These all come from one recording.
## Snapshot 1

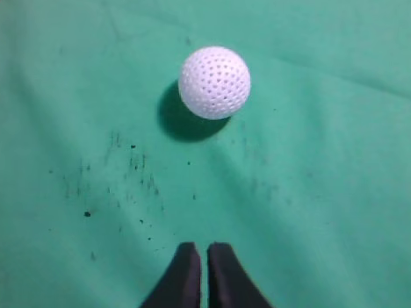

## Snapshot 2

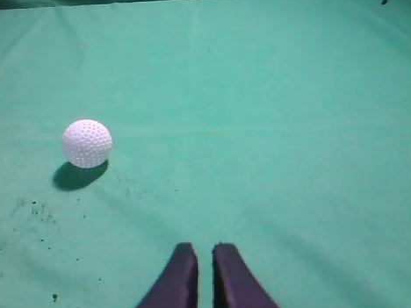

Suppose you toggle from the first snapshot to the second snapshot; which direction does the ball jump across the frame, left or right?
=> Left
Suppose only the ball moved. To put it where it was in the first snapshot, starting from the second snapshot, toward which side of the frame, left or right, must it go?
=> Right
